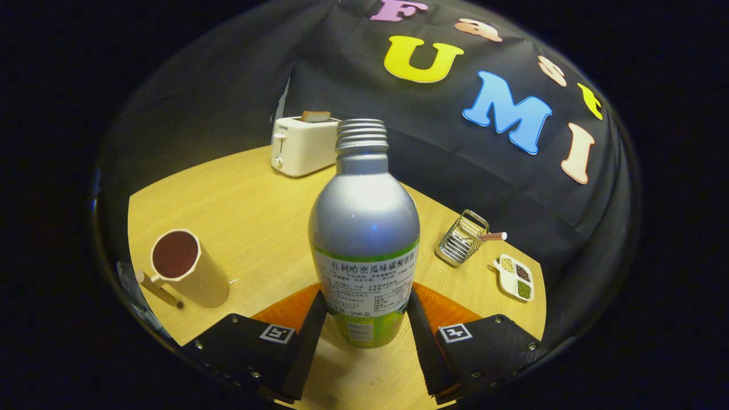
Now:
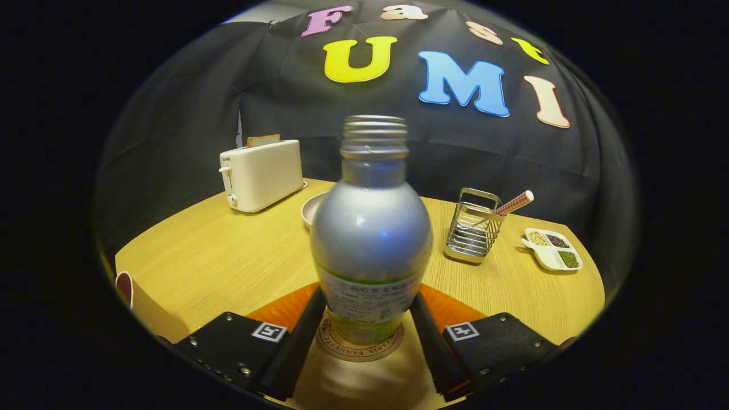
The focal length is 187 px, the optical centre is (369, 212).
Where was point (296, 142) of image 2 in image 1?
hidden
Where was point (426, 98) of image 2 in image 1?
[468, 115]
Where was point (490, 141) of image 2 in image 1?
[508, 170]
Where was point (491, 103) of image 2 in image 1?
[525, 138]
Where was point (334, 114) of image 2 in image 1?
[381, 104]
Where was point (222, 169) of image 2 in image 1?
[276, 135]
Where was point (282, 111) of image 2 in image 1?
[333, 86]
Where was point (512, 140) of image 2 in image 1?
[527, 176]
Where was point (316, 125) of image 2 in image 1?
[363, 110]
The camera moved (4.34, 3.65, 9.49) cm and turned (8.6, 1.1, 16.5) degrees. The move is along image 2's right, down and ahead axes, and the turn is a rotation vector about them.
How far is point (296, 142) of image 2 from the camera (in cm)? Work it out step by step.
In image 1: hidden, so can't triangulate
Estimated depth: about 46.4 cm
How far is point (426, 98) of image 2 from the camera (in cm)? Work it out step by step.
In image 1: (468, 115)
Lens distortion: too large to triangulate
Estimated depth: about 49.0 cm
